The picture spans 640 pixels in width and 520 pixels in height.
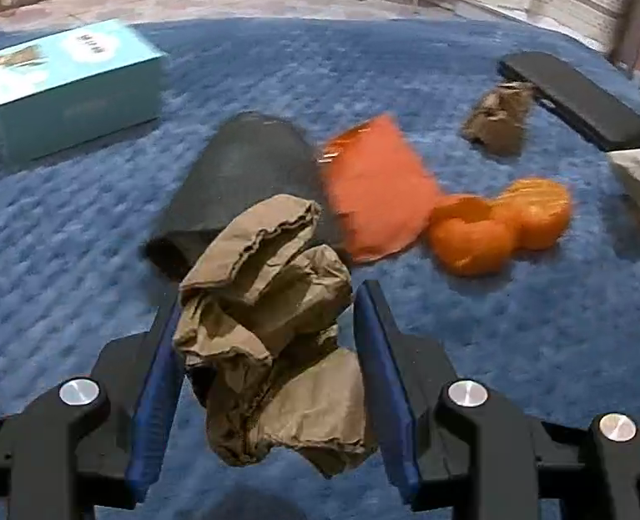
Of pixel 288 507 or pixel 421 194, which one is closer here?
pixel 288 507

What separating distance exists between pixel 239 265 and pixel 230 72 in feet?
0.999

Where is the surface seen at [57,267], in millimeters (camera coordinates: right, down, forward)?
(-119, 7, 215)

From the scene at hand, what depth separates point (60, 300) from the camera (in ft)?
0.665

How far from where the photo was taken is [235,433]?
0.350ft

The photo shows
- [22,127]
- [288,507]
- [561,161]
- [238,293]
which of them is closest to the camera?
[238,293]

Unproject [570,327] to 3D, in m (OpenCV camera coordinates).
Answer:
(0.122, 0.037, 0.230)

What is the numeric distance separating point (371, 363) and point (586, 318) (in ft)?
0.604

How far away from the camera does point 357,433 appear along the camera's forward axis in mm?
101

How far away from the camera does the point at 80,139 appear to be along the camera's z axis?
0.278 metres

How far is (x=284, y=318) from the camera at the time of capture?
0.105 m

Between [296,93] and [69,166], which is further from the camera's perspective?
[296,93]

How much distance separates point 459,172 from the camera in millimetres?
316

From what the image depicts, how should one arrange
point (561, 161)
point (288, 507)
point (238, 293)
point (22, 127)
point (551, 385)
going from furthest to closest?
point (561, 161) → point (22, 127) → point (551, 385) → point (288, 507) → point (238, 293)

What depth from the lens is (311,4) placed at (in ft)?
7.246

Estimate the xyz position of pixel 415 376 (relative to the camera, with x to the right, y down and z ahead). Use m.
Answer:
(0.016, 0.020, 0.087)

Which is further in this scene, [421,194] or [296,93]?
[296,93]

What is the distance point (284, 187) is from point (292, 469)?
0.107 m

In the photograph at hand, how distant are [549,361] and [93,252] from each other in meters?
0.215

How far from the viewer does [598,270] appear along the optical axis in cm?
26.1

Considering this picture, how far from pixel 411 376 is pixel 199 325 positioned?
41mm

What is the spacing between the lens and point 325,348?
114 millimetres

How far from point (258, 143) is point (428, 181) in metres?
0.110
